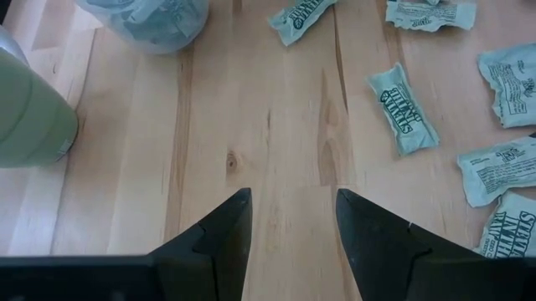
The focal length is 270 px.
1. How much more must the gripper move forward for its fingers to be level with the green cup?
90 millimetres.
2. left or right for the green cup
Left.
3. Give the vertical distance between the gripper's pointing direction and the green cup in the hand-mounted camera view.
Up: 15 millimetres.
